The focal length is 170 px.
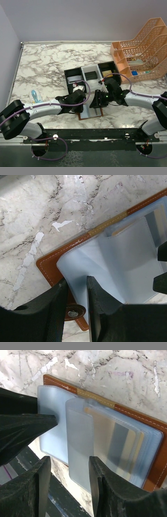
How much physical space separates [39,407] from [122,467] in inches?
4.34

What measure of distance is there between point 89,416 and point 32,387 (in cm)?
11.7

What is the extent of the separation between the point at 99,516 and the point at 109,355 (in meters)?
0.115

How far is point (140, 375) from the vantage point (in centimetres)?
12.4

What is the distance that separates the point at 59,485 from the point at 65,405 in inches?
6.01

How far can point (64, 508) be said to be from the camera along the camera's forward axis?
0.956 ft

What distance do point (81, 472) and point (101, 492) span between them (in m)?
0.104

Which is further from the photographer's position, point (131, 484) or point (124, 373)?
point (124, 373)

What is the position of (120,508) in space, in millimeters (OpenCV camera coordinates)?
(11, 23, 52)

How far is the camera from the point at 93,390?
0.524ft

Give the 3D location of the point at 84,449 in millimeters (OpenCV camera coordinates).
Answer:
(1, 16, 173)

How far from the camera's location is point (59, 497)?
0.291m

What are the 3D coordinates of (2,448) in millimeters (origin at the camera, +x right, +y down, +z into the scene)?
(-78, 15, 164)

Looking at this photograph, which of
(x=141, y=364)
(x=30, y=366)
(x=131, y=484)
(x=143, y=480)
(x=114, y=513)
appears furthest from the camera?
(x=30, y=366)

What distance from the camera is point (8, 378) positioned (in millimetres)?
273

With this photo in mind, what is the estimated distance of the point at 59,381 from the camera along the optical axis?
18.5cm

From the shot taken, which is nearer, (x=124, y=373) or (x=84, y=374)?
(x=124, y=373)

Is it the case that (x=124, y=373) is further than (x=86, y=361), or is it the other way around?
(x=86, y=361)

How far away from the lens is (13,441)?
17.4 centimetres

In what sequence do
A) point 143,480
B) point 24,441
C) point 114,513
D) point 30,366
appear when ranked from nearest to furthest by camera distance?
point 114,513 → point 143,480 → point 24,441 → point 30,366

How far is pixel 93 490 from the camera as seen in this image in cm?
13.0

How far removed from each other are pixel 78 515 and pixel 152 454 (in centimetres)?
18.5

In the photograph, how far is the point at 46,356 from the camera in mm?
189
